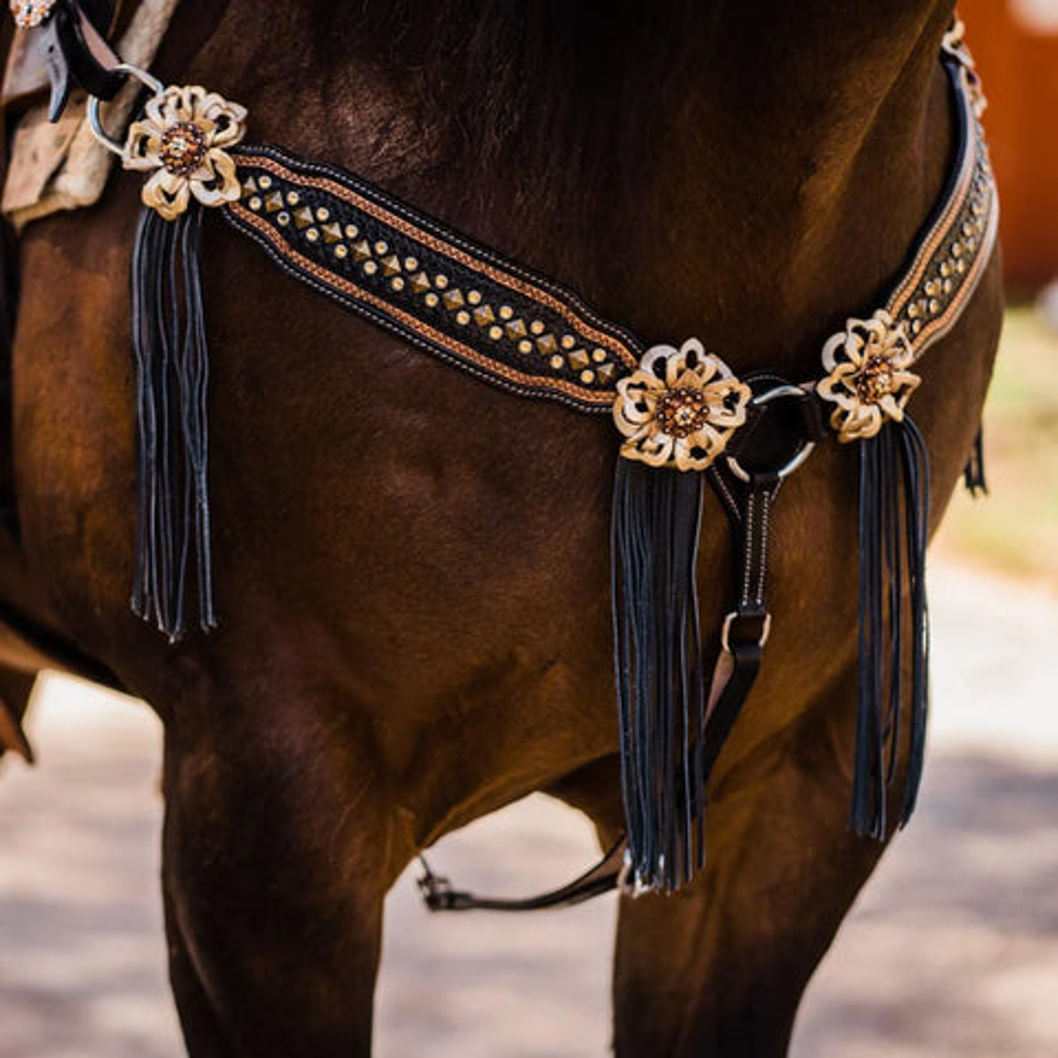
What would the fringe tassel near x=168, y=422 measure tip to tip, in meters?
~0.25 m
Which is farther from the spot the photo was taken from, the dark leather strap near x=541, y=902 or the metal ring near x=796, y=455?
The dark leather strap
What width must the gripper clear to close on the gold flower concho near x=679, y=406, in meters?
~0.08 m
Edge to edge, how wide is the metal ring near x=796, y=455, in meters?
~0.06 m
